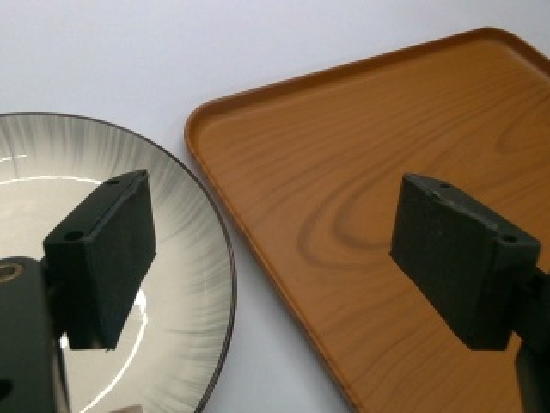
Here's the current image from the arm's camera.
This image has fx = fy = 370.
1. Distance of pixel (384, 372) from the lens?
18.8 centimetres
2. If you measured from the camera, how much farther would pixel (311, 195) be than pixel (128, 162)?
4.2 centimetres
3. I need the actual distance from pixel (128, 162) to pixel (311, 195), not the on-screen one.
11.1 centimetres
4. Is it the case that pixel (432, 155) is closer to the camera than pixel (382, 317)? Return a boolean.
False
5. Range to pixel (354, 138)?
27.5 centimetres
6. Pixel (387, 284) is how far from the camera?
21.6 centimetres
7. What's the as-the-crow-flies distance from pixel (432, 155) to pixel (354, 138)?
6.1 centimetres
8. Between pixel (384, 372) and pixel (387, 284), how far is it?
4.8 centimetres
